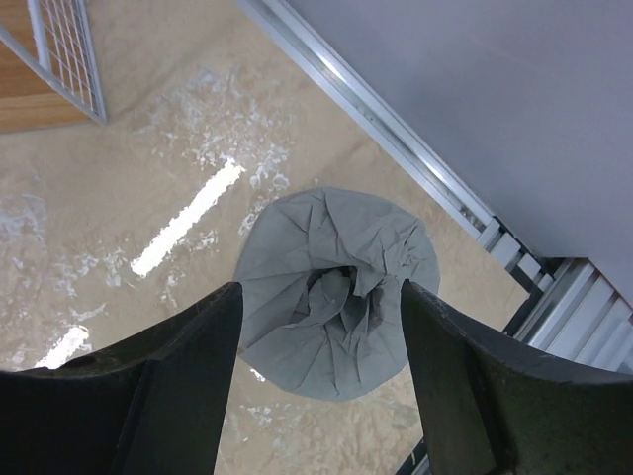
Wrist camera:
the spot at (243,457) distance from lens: 28.9 centimetres
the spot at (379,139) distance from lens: 32.1 centimetres
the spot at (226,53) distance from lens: 28.4 centimetres
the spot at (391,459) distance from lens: 31.5 centimetres
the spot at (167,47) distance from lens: 27.5 centimetres
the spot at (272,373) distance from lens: 18.3 centimetres
